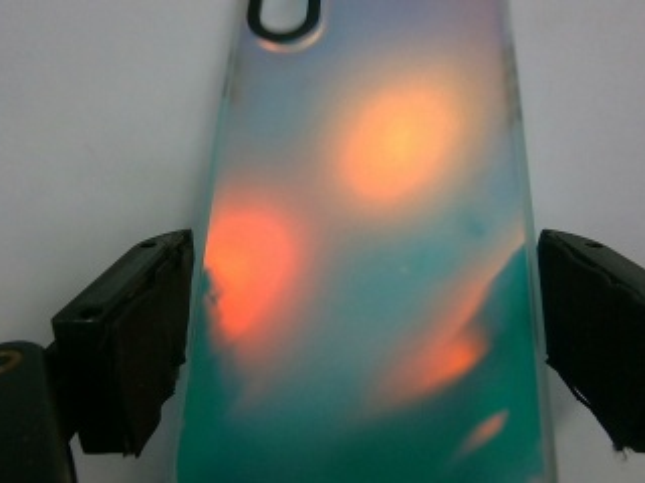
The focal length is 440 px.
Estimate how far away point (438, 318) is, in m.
0.090
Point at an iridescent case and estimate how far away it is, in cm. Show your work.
Location: (369, 250)
Edges: (206, 241), (531, 241)
Apparent size = 531 − 206 = 325 px
Real size ≈ 7.0 cm
Depth = focal length × real size / apparent size = 440 × 7.0 / 325 = 9.5 cm
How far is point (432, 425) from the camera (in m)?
0.083
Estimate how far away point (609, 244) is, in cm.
11.6
